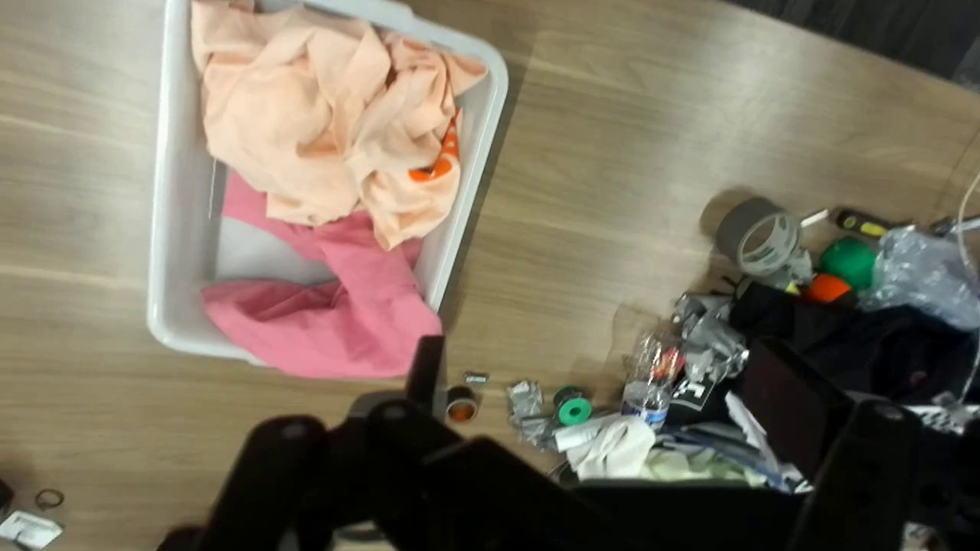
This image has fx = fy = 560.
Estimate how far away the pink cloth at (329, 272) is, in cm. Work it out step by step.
Actual size ≈ 17.2 cm
Endpoints: (298, 375), (346, 217)
Apparent size = √((346 − 298)² + (375 − 217)²) = 165 px
Depth = focal length × actual size ÷ apparent size = 560 × 17.2 ÷ 165 = 58.4 cm
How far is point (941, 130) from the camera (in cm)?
70.9
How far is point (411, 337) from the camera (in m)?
0.588
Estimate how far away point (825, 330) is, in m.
0.732
